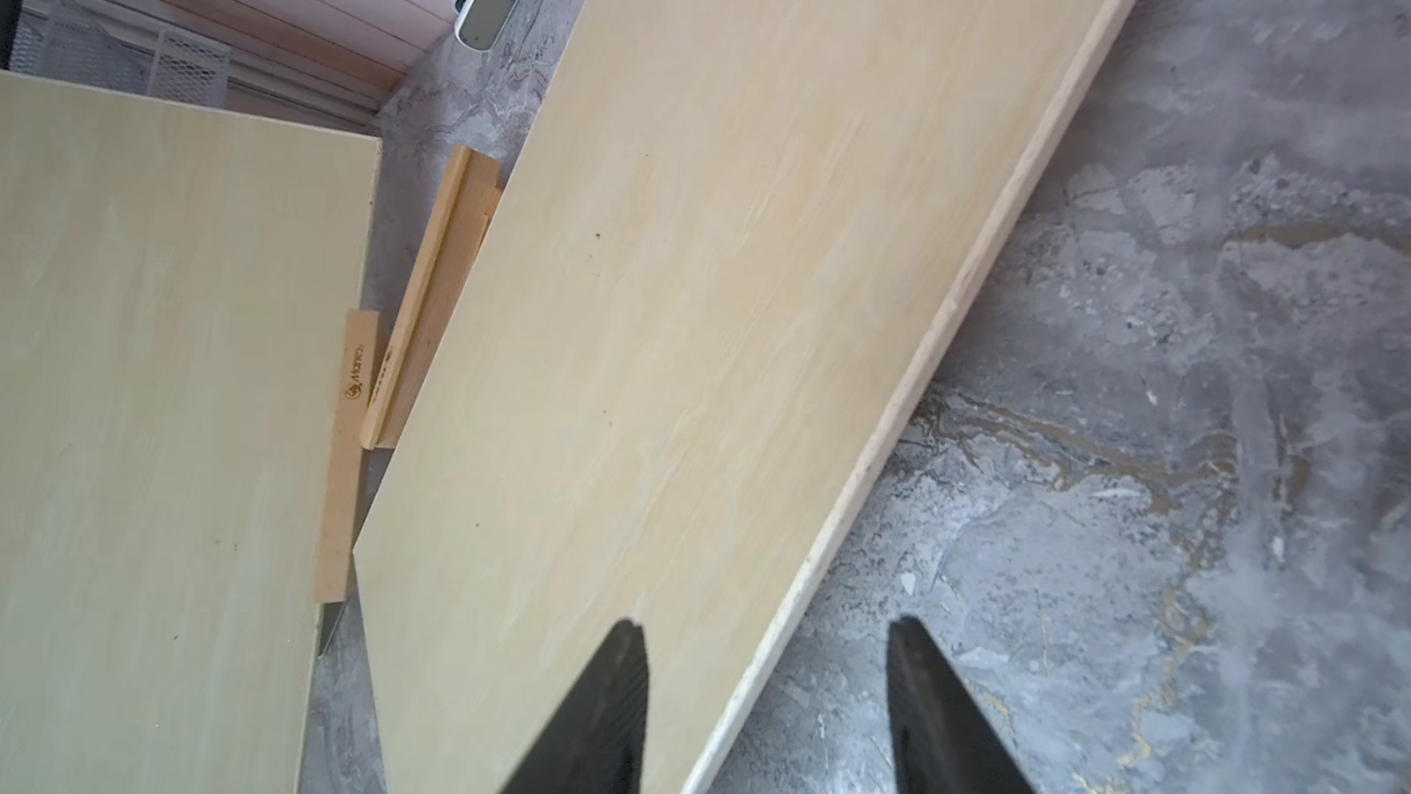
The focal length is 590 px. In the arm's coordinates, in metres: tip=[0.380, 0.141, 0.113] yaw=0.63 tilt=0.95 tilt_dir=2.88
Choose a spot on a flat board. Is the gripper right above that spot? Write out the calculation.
Flat board: at (735, 252)
Where the gripper would land: (1008, 571)
Error right in the picture ≈ -0.067 m
Error up in the picture ≈ 0.092 m
Picture right, in the arm's axes = (cos(yaw), sin(yaw)) = (cos(0.63), sin(0.63)) = (0.808, 0.589)
Picture up, in the arm's axes = (-sin(yaw), cos(yaw)) = (-0.589, 0.808)
Move = error right × picture right + error up × picture up = -0.067 × (0.808, 0.589) + 0.092 × (-0.589, 0.808) = (-0.108, 0.035) m
New position = tip + move = (0.380, 0.141) + (-0.108, 0.035) = (0.272, 0.176) m
Length of the move = √((-0.108)² + 0.035²) = 0.114 m
Lined up (within 0.02 m)? 0.114 ≥ 0.02, so no
